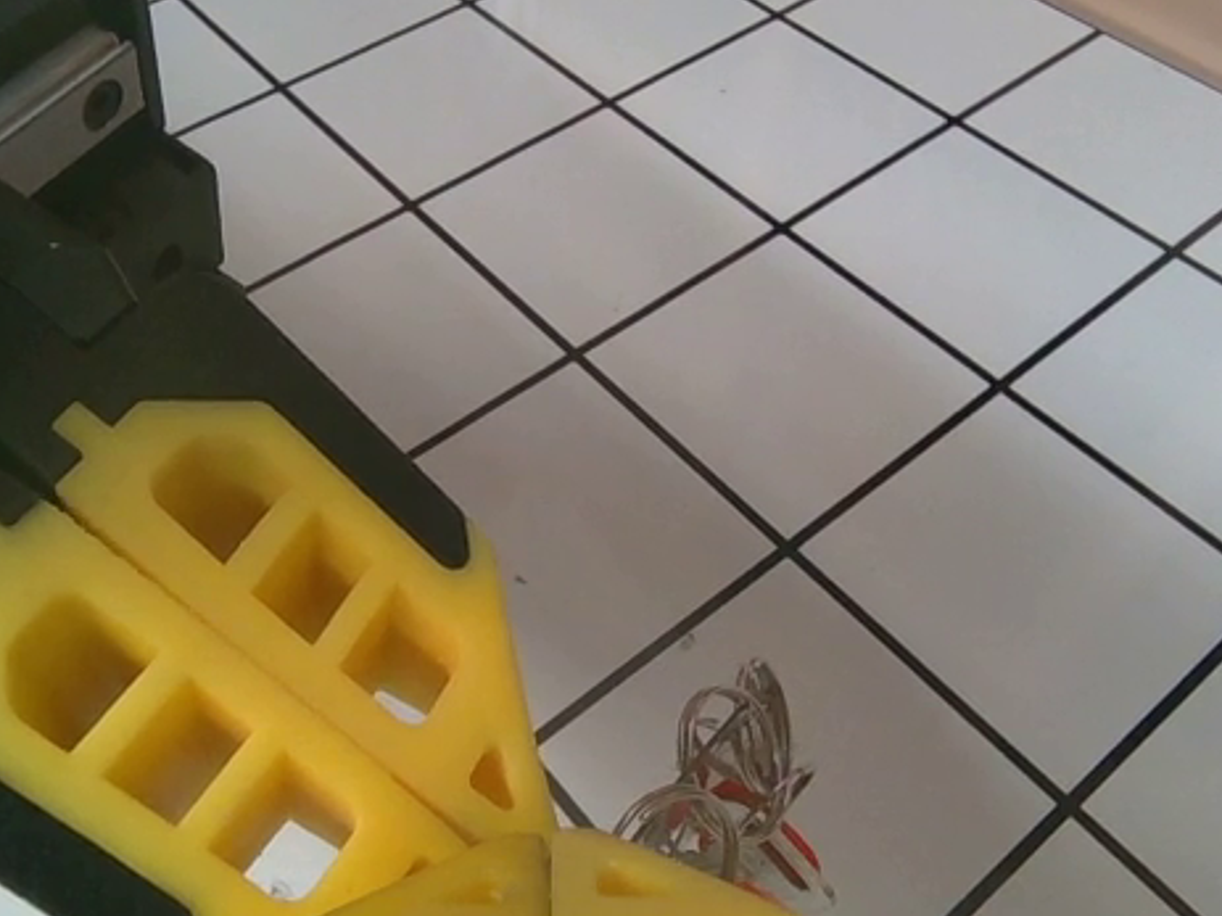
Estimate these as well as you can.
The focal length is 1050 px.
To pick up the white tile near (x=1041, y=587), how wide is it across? 9.3 cm
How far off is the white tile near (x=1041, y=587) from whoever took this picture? 30.1 cm
